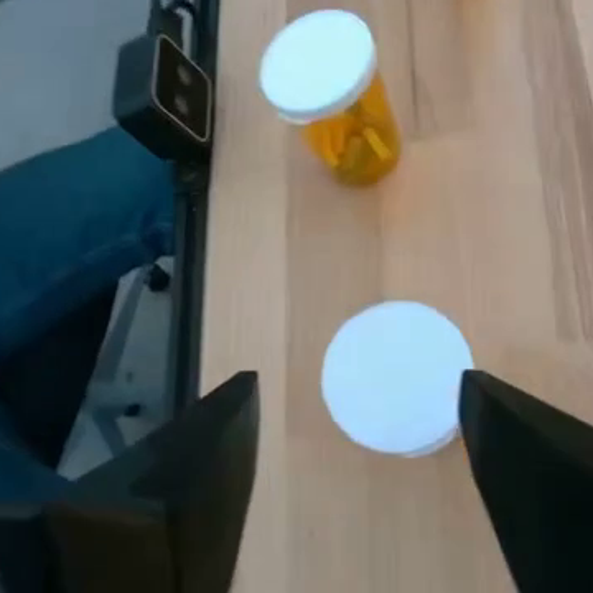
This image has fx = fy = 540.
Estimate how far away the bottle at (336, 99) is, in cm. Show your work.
Physical size: about 4.3 cm
Edges: (279, 115), (384, 86)
Apparent size = sqrt((384 - 279)^2 + (115 - 86)^2) = 109 px
Depth = focal length * physical size / apparent size = 540 * 4.3 / 109 = 21.3 cm
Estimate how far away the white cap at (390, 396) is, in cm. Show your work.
Physical size: about 4.4 cm
Edges: (377, 451), (412, 303)
Apparent size = sqrt((412 - 377)^2 + (451 - 303)^2) = 152 px
Depth = focal length * physical size / apparent size = 540 * 4.4 / 152 = 15.6 cm
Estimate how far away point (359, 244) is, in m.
0.244
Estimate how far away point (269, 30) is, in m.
0.302
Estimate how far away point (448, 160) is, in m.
0.239
